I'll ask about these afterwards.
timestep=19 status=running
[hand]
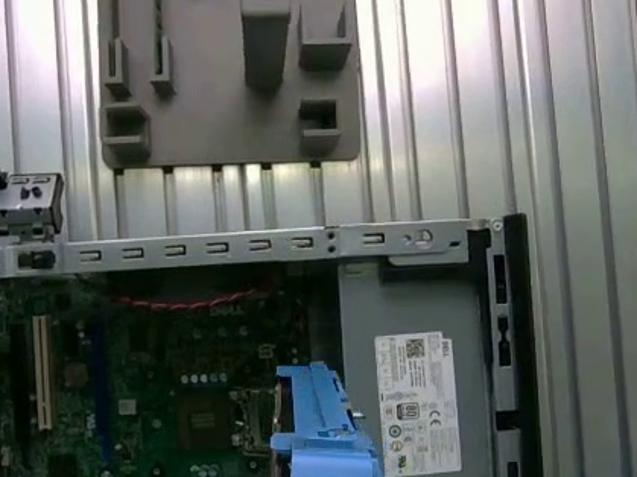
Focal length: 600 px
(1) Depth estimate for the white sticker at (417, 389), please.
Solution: 329 mm.
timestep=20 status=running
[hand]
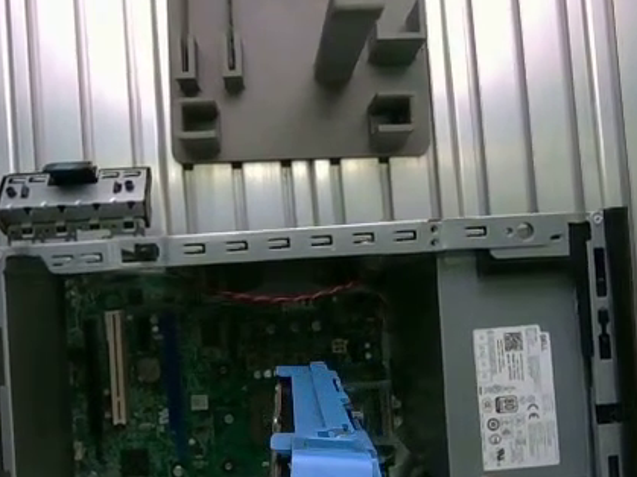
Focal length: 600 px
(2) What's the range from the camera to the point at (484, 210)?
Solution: 506 mm.
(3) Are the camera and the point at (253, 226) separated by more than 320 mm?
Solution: Yes.
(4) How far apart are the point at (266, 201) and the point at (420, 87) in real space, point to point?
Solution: 156 mm.
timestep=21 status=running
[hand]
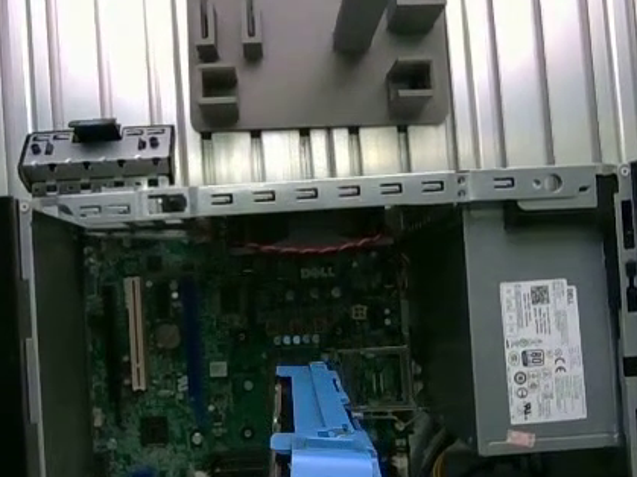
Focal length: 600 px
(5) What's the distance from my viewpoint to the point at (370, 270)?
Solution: 469 mm.
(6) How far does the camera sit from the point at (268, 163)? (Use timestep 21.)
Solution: 491 mm.
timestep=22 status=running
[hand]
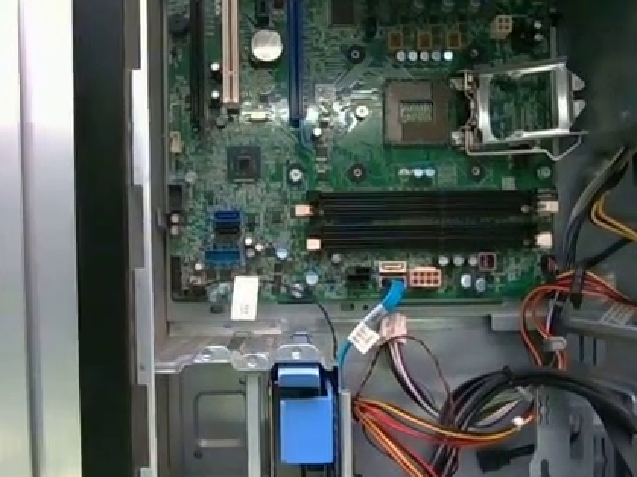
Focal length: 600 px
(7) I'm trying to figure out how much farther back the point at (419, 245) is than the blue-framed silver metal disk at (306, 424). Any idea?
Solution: 144 mm.
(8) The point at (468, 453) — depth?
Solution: 397 mm.
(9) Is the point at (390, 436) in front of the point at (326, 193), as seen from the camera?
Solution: Yes.
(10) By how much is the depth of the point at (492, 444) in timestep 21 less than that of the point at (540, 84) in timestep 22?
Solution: 70 mm.
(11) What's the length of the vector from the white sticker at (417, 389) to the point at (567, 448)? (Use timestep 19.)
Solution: 243 mm.
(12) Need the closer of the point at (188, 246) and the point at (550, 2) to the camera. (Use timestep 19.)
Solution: The point at (188, 246).
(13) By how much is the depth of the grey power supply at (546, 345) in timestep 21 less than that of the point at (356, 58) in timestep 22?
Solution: 58 mm.
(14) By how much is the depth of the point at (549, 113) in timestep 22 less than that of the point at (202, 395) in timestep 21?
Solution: 59 mm.
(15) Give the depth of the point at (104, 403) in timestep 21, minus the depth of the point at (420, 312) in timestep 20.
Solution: 72 mm.
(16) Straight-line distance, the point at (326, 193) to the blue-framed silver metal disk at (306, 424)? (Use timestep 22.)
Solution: 174 mm.
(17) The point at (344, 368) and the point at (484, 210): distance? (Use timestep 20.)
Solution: 175 mm.
